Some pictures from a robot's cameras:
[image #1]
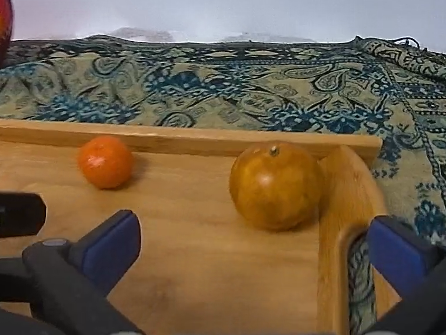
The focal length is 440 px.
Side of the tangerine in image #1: left.
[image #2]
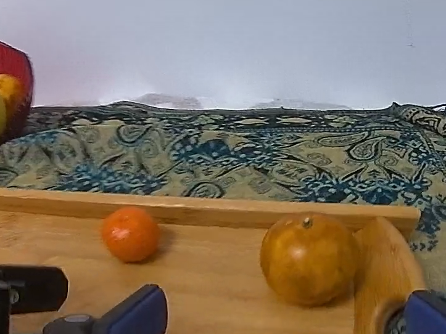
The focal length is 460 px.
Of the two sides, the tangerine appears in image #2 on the left.
